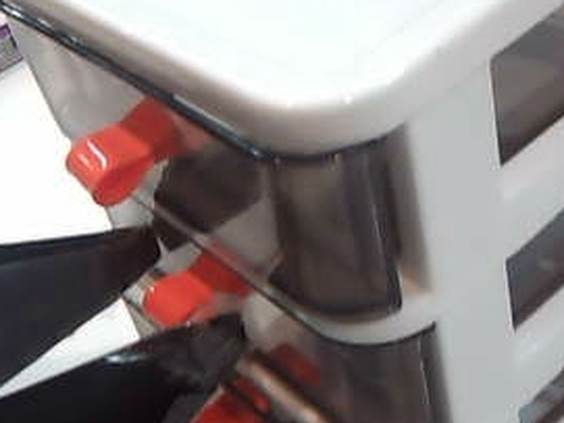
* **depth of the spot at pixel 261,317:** 23.5 cm
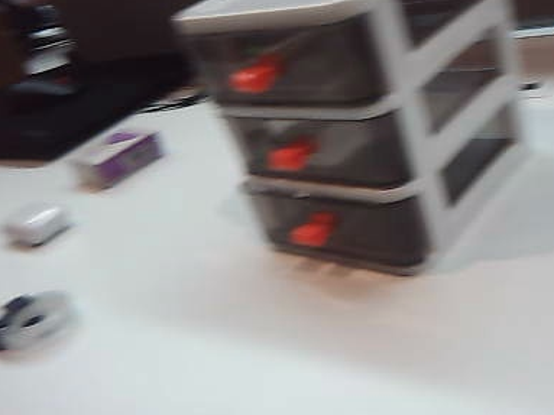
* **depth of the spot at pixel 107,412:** 36.2 cm
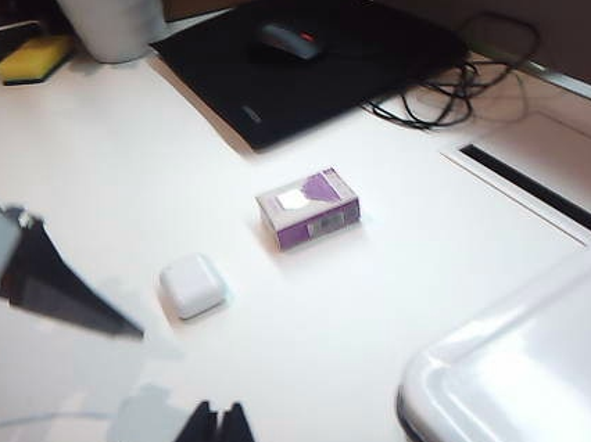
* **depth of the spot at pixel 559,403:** 20.5 cm
